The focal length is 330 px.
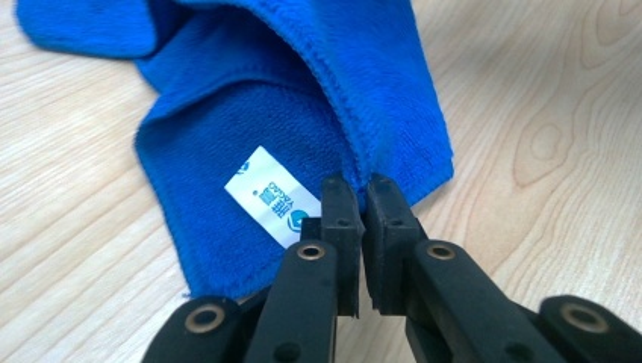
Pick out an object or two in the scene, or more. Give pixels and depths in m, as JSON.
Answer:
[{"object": "small white label", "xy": [271, 195], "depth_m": 0.104}, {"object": "cloth", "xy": [303, 99], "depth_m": 0.109}]

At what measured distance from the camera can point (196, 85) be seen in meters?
0.119

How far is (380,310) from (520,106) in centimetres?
14.0

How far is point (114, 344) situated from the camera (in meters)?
0.105

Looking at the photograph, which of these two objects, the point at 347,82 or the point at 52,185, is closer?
the point at 347,82

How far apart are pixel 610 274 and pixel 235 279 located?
0.458 ft

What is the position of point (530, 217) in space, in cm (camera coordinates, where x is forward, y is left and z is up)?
(13.5, -8.6, -1.5)

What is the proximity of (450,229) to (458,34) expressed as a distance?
0.125m

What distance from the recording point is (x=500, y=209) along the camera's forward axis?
136 mm

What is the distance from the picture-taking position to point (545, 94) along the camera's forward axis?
0.171 m

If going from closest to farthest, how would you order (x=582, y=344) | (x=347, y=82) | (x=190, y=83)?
(x=582, y=344), (x=347, y=82), (x=190, y=83)

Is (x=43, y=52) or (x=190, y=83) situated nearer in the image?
(x=190, y=83)

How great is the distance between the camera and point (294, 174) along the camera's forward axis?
0.345ft

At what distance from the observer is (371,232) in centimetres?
8.5

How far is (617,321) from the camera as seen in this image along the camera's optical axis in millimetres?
54

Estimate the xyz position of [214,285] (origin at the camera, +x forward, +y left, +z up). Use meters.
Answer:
(0.094, 0.031, -0.030)

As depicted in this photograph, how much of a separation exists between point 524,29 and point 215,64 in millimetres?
185

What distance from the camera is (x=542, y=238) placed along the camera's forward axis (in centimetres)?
13.1
